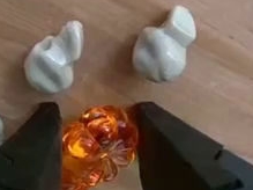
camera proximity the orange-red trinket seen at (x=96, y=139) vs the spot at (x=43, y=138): the spot at (x=43, y=138)
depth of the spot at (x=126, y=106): 4.3 inches
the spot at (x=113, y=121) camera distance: 4.1 inches
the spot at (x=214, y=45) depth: 4.1 inches
